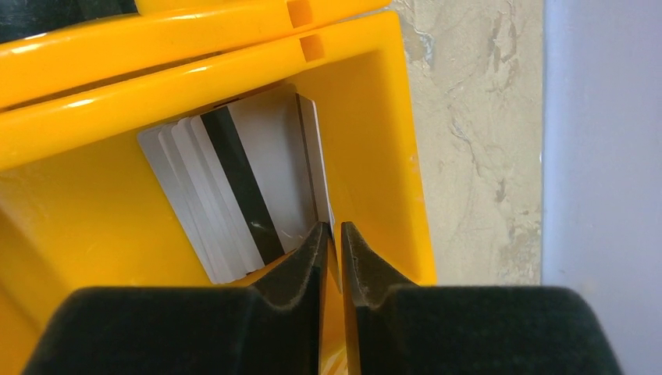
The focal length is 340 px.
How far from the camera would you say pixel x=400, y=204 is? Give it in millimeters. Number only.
136

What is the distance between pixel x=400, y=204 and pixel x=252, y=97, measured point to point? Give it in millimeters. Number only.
83

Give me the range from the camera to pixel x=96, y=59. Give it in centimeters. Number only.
6.8

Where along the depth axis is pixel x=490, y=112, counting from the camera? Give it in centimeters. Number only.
27.7

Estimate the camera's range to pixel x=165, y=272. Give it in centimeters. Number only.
16.3

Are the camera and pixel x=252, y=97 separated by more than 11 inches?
No

